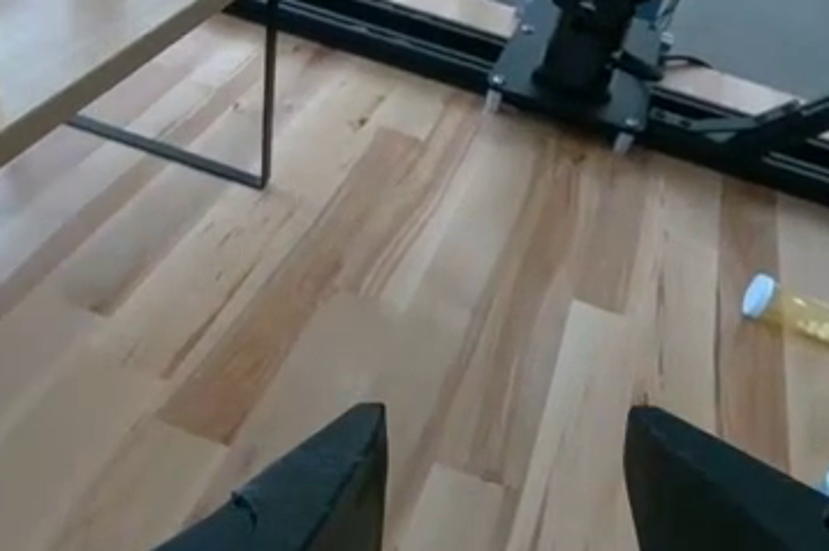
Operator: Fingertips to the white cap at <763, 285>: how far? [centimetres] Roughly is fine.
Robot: 40cm
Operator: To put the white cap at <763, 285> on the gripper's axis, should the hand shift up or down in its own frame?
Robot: down
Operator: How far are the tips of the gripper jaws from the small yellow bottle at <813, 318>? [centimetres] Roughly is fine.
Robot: 42cm
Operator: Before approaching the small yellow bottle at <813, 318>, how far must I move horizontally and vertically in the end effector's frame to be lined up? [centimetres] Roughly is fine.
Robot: right by 21cm, down by 11cm
